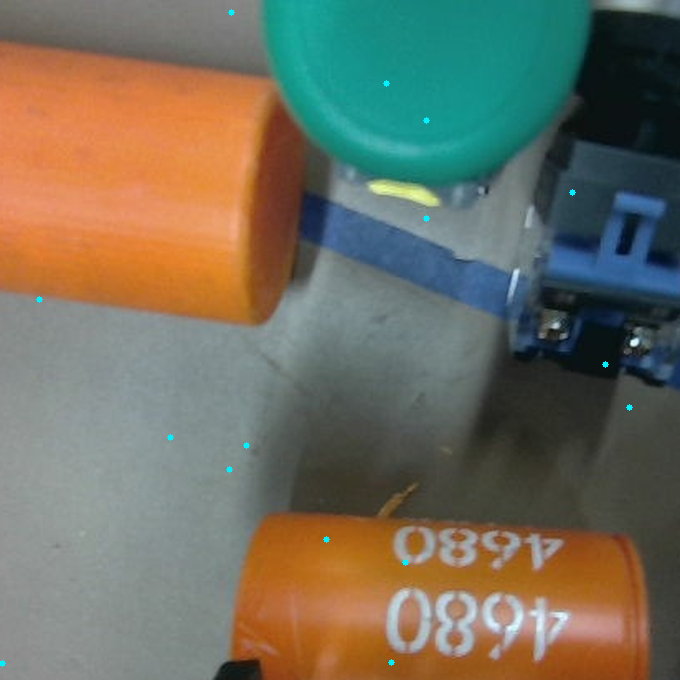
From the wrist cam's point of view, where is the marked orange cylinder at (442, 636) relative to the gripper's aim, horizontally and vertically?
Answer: Left 1.0 cm and up 1.6 cm.
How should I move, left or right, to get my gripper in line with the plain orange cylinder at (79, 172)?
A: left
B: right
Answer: A
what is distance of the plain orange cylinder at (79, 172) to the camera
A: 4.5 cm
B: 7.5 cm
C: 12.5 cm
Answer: C
